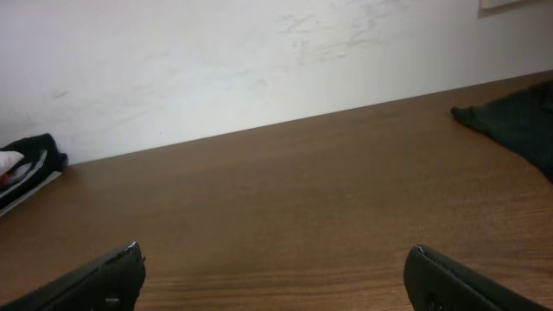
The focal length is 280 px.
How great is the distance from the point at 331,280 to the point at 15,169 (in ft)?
2.371

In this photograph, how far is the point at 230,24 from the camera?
0.541 metres

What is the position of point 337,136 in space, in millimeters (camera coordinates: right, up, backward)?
(117, 32, -518)

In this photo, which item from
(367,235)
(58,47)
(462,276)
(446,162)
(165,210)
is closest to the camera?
(462,276)

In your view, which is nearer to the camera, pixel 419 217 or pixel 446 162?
pixel 419 217

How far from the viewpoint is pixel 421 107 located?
54.4 cm

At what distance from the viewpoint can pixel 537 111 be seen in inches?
16.75

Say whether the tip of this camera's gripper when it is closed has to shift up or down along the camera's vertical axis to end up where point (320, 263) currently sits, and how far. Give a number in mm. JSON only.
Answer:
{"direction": "down", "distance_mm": 79}

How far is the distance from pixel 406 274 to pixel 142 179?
554mm

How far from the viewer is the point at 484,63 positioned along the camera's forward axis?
555 millimetres

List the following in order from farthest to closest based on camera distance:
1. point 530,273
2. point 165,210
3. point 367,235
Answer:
point 165,210, point 367,235, point 530,273

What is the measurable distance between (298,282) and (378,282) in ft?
0.247

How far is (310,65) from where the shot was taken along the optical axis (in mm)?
572

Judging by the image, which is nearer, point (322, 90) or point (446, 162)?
point (446, 162)

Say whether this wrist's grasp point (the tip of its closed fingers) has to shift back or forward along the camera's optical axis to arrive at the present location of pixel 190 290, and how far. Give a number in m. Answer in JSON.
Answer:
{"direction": "forward", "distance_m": 0.205}

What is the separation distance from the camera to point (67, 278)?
6.6 cm

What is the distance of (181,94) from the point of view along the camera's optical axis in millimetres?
617

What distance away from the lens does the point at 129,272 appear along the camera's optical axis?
86 millimetres

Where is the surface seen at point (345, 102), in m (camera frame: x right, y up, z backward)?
(0.154, 0.113, -0.607)

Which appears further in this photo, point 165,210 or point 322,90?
point 322,90

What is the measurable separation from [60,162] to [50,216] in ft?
0.790

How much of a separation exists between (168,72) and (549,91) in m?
0.696

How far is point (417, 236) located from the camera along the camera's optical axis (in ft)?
0.956

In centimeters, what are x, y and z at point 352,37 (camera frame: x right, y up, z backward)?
(15.3, 22.7, -54.2)

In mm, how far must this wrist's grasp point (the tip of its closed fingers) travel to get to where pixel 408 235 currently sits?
251

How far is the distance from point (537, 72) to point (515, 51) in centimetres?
7.2

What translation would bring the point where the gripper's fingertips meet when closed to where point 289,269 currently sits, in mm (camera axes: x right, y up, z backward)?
(17, -86, -200)
